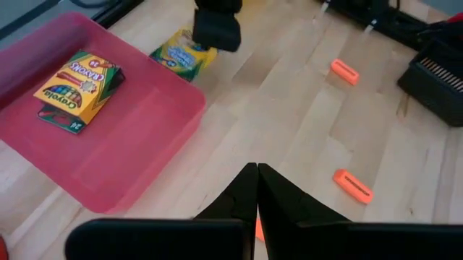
Input: Specify the displacement of the fingertips to the crayon box @ 77,88, resolved along the gripper's left-right, up-down and forward-back axes.
Options: 23 cm to the right / 0 cm up / 23 cm forward | 23 cm to the left / 0 cm up / 23 cm forward
Output: 23 cm to the left / 0 cm up / 23 cm forward
